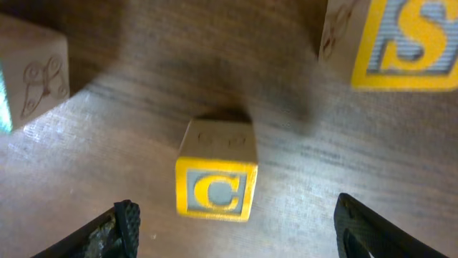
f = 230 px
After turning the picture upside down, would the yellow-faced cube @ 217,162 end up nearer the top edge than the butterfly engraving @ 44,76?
Yes
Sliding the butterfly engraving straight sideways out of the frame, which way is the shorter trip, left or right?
Left
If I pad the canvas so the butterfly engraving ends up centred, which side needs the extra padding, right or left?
Left
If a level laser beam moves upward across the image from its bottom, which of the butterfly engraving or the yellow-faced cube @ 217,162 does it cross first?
The yellow-faced cube
